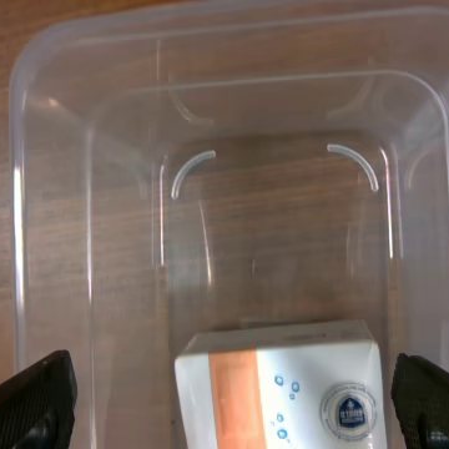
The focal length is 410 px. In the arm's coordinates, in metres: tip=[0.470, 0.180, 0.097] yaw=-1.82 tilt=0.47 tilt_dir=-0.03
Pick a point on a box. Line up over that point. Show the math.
Box: at (280, 384)
Where the gripper would land: (268, 300)
Error right in the image ≈ 0.007 m
Error up in the image ≈ -0.023 m
Image right, in the arm's axes = (cos(yaw), sin(yaw)) = (cos(-1.82), sin(-1.82)) = (-0.247, -0.969)
Image up, in the arm's axes = (-sin(yaw), cos(yaw)) = (0.969, -0.247)
Move = error right × image right + error up × image up = 0.007 × (-0.247, -0.969) + (-0.023) × (0.969, -0.247) = (-0.024, -0.001) m
Goal = tip + move = (0.470, 0.180) + (-0.024, -0.001) = (0.446, 0.179) m
Distance to move = √((-0.024)² + (-0.001)²) = 0.024 m
Lined up to begin with (within 0.02 m)? 0.024 ≥ 0.02, so no
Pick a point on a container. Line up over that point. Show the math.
Container: at (275, 147)
Where the gripper would land: (268, 300)
Error right in the image ≈ 0.002 m
Error up in the image ≈ 0.076 m
Image right, in the arm's axes = (cos(yaw), sin(yaw)) = (cos(-1.82), sin(-1.82)) = (-0.247, -0.969)
Image up, in the arm's axes = (-sin(yaw), cos(yaw)) = (0.969, -0.247)
Move = error right × image right + error up × image up = 0.002 × (-0.247, -0.969) + 0.076 × (0.969, -0.247) = (0.073, -0.021) m
Goal = tip + move = (0.470, 0.180) + (0.073, -0.021) = (0.543, 0.159) m
Distance to move = √(0.073² + (-0.021)²) = 0.076 m
Lined up to begin with (within 0.02 m)? 0.076 ≥ 0.02, so no
